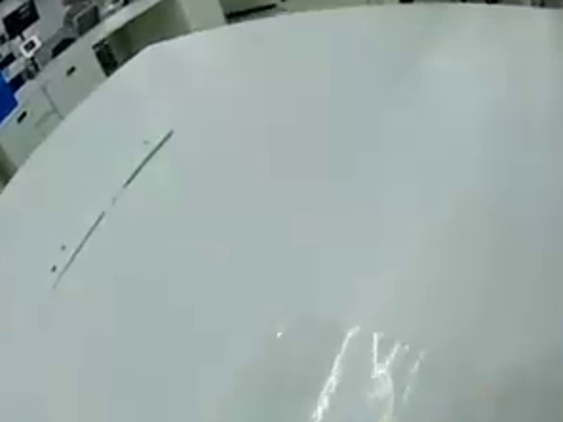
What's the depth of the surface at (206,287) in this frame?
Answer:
35.2 centimetres
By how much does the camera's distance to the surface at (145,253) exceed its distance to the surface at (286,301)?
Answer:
11.4 centimetres
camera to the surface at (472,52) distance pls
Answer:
48.4 centimetres
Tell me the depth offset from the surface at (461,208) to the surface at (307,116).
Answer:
18.1 centimetres
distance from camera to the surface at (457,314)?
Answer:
24.5 centimetres
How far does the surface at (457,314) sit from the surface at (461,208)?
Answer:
10.0 centimetres
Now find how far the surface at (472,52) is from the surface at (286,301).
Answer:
42.4 centimetres
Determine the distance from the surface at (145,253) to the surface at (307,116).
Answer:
24.6 centimetres
